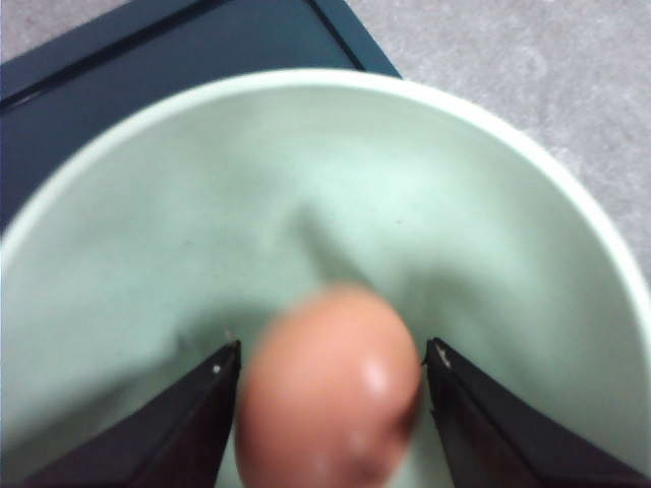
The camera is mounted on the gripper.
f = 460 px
Q: How far into the scene is the spot at 344,52, counting from the camera? (in cm) Digits only.
A: 17
Q: closer to camera: the spot at 10,157 or the spot at 407,402?
A: spot at 407,402
Q: What distance separates the spot at 314,391 from the camera? (in cm) Digits only.
A: 9
Q: Estimate, in the real 3D scene, the distance from the spot at 344,52 to the spot at 10,157. (in cm) Digits only.
A: 12
